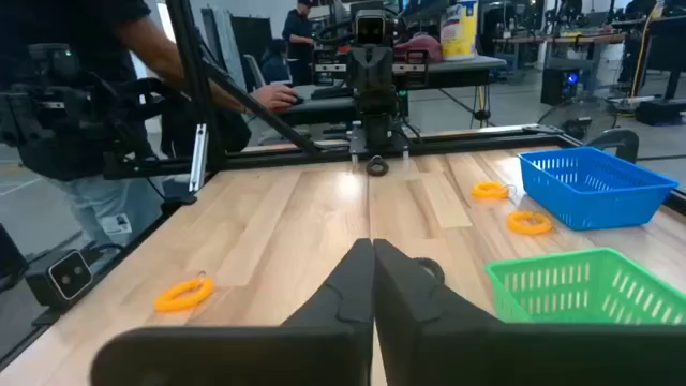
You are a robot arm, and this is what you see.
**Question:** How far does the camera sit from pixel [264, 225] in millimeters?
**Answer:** About 519 millimeters

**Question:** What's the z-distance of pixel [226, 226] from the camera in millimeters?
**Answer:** About 528 millimeters

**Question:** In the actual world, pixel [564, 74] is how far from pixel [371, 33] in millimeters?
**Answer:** About 5312 millimeters

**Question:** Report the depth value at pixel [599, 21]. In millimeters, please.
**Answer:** About 4675 millimeters

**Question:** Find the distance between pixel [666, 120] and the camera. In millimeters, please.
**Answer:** About 3549 millimeters

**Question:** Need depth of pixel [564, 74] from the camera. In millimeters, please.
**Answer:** About 4701 millimeters

